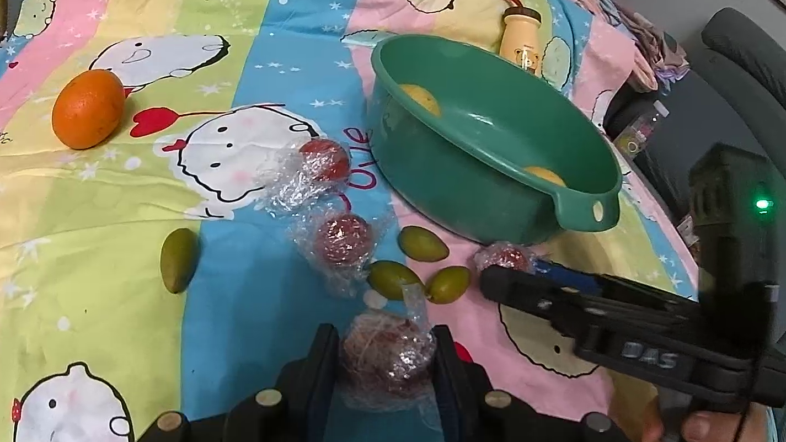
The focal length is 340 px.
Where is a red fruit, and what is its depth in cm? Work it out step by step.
Pixel: (345, 238)
Edge pixels: (314, 239), (373, 239)
Size in pixels = 373 - 314 = 59 px
Real size: about 3.0 cm
Distance = focal length * real size / size in pixels = 340 * 3.0 / 59 = 17.3 cm
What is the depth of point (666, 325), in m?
0.093
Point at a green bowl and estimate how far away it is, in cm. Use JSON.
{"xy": [458, 163], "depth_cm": 17.0}
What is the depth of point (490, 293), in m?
0.168
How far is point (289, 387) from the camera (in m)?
0.083
